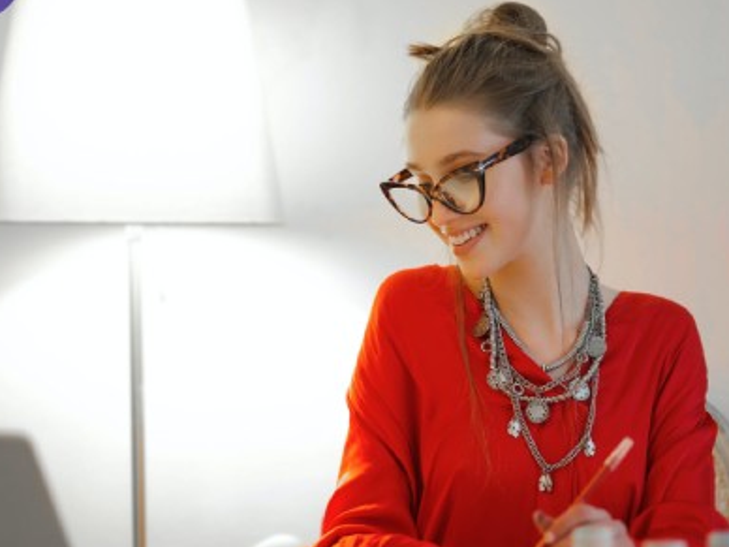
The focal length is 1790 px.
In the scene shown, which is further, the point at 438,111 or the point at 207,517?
the point at 207,517

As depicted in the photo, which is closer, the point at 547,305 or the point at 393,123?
the point at 547,305

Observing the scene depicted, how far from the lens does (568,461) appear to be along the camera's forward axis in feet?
6.49

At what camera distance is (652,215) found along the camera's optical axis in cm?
282

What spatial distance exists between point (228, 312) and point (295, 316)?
0.11 meters

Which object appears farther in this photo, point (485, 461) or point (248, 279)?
point (248, 279)

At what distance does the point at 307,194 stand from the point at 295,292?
6.2 inches

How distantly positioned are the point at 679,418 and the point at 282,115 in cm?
106

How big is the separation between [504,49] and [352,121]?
2.66ft

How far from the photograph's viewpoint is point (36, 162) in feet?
8.21

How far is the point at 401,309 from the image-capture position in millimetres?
2094

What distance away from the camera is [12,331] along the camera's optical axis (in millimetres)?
2925

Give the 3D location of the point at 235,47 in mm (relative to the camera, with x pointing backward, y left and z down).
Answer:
(-2548, 181, -318)

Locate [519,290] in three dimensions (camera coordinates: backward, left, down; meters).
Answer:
(-2.05, -0.18, 0.02)

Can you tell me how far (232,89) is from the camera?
2.53 metres

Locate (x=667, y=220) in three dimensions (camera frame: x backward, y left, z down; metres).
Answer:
(-2.82, -0.48, -0.08)

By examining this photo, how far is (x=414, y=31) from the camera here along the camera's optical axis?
9.31 ft

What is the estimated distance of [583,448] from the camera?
1978 mm

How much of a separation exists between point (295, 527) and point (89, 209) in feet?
2.30

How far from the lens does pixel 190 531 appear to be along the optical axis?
9.57ft

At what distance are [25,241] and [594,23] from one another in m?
0.98
